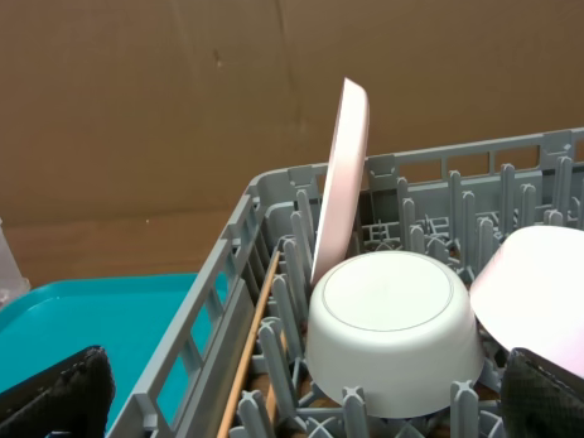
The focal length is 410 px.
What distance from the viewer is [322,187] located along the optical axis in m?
0.491

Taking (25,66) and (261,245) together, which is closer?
(261,245)

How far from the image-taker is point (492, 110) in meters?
0.532

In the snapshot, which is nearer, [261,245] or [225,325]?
[225,325]

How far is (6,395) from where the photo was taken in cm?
7.0

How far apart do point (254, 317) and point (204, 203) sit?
1.147 feet

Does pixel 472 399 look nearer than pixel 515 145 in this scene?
Yes

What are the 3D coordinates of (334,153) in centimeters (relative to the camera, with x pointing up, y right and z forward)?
(4.6, 3.0, 28.6)

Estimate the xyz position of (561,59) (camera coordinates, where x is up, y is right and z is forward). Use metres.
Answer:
(0.196, 0.333, 0.490)

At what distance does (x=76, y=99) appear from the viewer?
25.94 inches

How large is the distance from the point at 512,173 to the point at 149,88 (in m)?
0.512

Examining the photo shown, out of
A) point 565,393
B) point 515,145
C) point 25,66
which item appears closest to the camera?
point 565,393

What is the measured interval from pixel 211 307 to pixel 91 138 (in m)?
0.505

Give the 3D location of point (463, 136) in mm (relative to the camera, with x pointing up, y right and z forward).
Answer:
(113, 236, 554)

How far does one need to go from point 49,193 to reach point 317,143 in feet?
1.677

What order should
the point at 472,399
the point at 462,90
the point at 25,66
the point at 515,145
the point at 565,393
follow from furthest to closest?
the point at 25,66 > the point at 462,90 > the point at 515,145 > the point at 472,399 > the point at 565,393

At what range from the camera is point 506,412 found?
92mm

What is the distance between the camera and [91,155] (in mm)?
701

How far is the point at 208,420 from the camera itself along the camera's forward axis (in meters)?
0.276

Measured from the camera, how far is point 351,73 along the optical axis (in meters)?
0.550

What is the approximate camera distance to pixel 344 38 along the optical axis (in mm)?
532

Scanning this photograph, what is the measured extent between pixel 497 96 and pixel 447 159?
14.8 centimetres

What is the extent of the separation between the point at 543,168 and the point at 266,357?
0.363m
